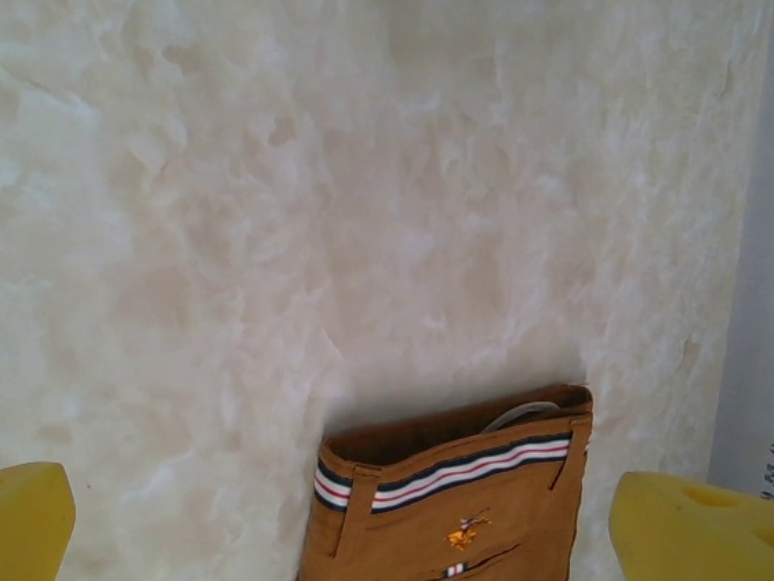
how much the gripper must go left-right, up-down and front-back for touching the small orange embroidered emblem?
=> About 7.2 centimetres to the right, 20.8 centimetres down and 16.3 centimetres forward.
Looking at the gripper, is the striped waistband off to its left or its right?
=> Easy: right.
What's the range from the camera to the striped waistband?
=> I'd say 30.1 centimetres.
